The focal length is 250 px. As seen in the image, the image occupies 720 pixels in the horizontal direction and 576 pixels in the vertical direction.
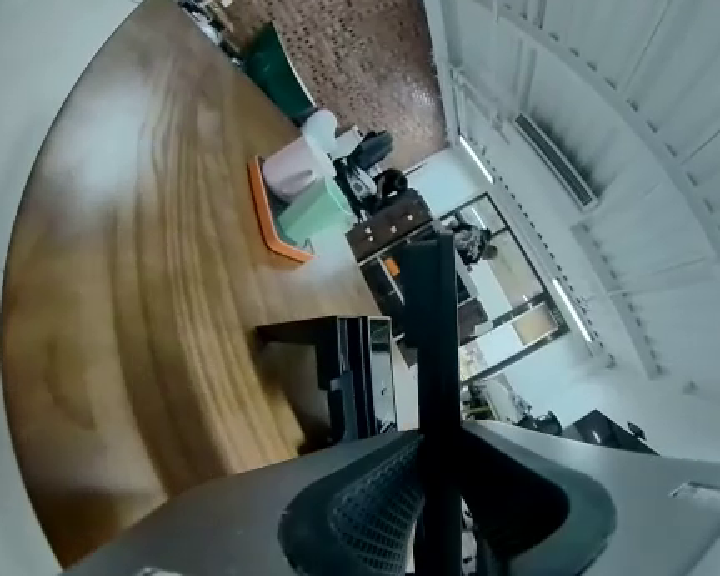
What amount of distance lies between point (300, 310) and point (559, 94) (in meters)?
3.000

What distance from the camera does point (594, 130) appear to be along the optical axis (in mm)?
1410

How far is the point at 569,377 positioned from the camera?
9.895ft

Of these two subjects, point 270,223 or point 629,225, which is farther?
point 629,225

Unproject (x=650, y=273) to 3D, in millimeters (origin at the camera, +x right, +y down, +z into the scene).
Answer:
(2760, -150, 1410)

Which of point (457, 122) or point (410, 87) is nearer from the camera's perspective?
point (410, 87)

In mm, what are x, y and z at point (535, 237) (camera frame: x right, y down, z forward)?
(2962, -907, 3568)

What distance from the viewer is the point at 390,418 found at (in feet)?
0.823

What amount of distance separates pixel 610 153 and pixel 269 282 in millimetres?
2755

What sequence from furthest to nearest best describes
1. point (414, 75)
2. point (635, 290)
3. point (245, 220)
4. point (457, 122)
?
point (457, 122), point (414, 75), point (635, 290), point (245, 220)

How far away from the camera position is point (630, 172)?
1218 millimetres

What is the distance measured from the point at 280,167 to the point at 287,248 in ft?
0.381

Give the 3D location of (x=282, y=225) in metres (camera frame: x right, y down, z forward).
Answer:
(-0.106, -0.083, 0.342)

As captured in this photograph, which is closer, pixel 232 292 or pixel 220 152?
pixel 232 292

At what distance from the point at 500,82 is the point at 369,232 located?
2747 mm

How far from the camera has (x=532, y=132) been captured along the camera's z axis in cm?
202.4

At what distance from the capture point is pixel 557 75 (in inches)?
57.11

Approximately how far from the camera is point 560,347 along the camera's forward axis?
10.466 feet

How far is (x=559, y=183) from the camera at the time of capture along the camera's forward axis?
197.3 cm

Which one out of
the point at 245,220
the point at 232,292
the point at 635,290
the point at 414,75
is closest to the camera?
the point at 232,292

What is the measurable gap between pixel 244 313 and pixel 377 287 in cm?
222.5

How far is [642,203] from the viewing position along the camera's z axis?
123.3cm

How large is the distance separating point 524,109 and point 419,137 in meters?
2.418
